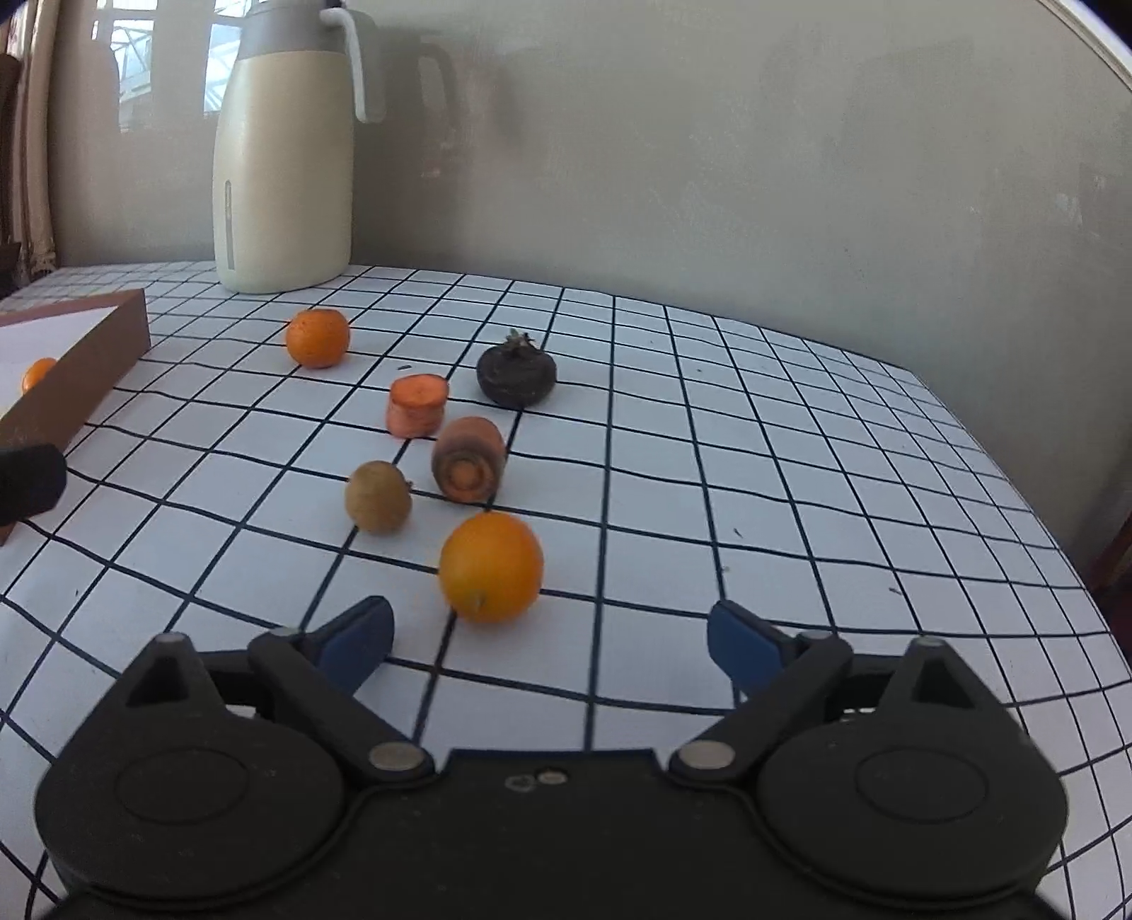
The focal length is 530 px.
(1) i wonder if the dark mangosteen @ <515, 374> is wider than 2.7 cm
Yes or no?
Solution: Yes.
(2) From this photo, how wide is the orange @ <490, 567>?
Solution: Roughly 3.1 cm.
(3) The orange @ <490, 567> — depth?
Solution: Roughly 14.7 cm.
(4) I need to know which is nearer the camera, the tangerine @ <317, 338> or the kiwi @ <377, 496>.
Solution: The kiwi.
